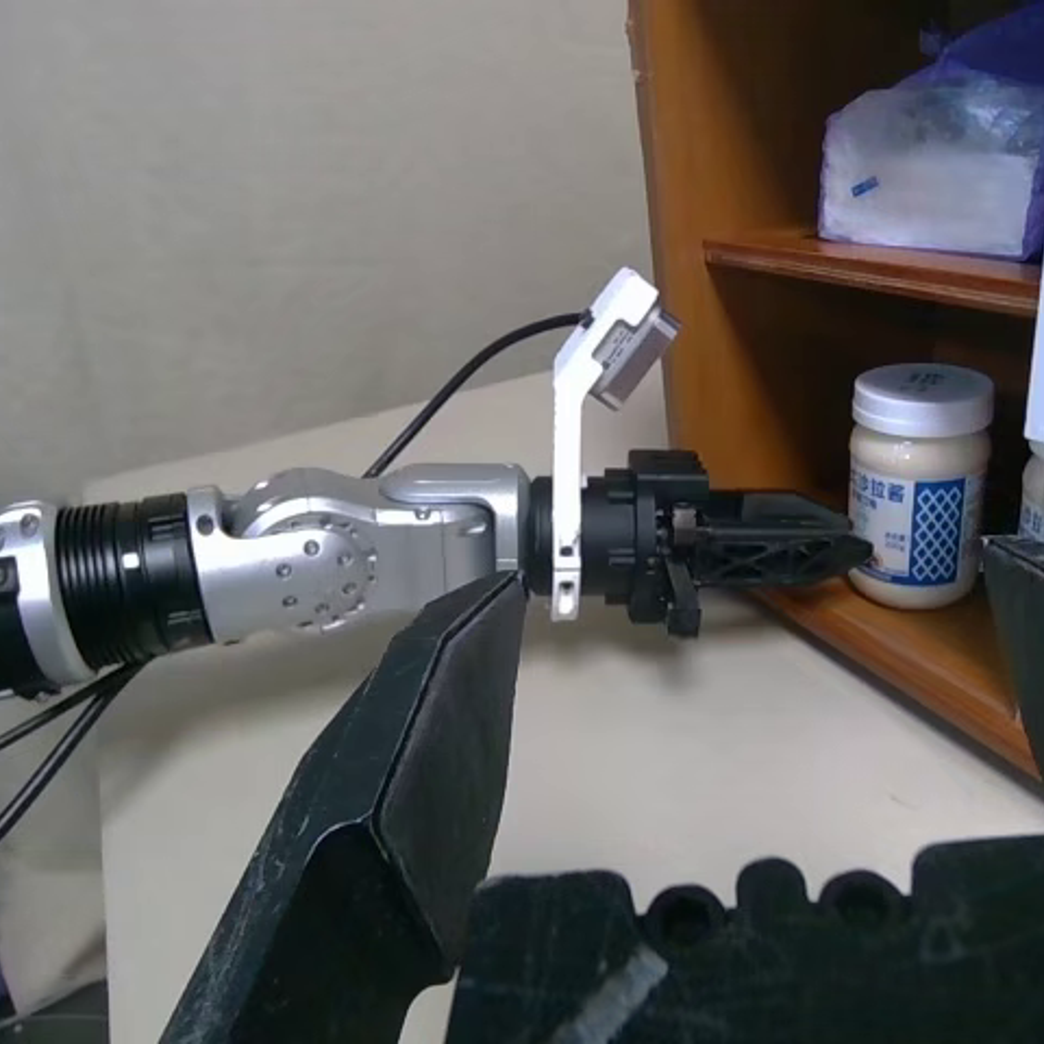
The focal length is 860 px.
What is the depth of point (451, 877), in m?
0.078
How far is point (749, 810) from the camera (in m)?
0.272
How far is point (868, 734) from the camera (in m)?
0.308
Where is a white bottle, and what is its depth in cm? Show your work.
Location: (921, 444)
Endpoints: (911, 608), (925, 363)
Size in pixels = √((925 − 911)² + (608 − 363)²) = 245 px
Real size ≈ 9.8 cm
Depth = focal length × real size ÷ size in pixels = 860 × 9.8 ÷ 245 = 34.4 cm
